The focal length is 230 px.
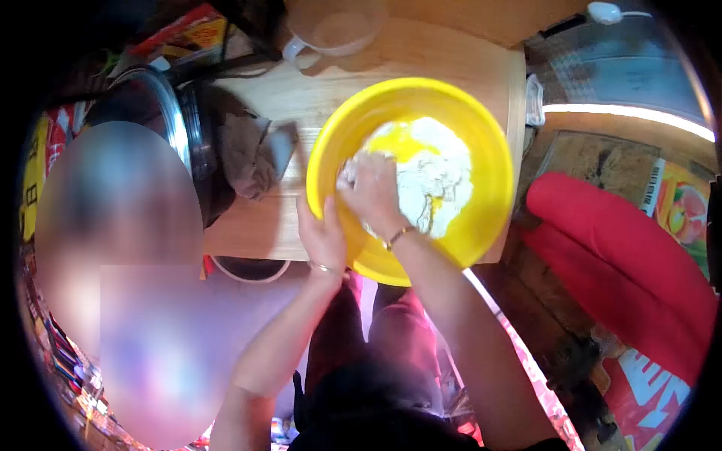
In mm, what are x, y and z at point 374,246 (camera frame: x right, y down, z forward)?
(1, 18, 370)

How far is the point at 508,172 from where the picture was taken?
30.1 cm

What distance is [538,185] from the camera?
1.258ft

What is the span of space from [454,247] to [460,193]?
10.3 cm

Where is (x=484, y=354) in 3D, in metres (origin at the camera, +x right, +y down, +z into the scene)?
(0.130, 0.140, 0.224)

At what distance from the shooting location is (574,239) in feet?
0.943

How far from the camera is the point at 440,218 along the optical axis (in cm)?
42.8

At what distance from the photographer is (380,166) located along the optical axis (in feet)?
1.153

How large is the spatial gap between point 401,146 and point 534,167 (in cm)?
47.3

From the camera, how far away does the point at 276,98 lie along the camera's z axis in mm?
330

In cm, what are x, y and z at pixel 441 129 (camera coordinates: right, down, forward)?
(12.2, -19.1, 37.4)

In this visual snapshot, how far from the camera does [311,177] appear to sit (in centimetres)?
29.0

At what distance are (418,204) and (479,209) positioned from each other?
0.106 meters

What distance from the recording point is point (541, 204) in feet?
1.221

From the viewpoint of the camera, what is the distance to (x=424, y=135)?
37.5 centimetres
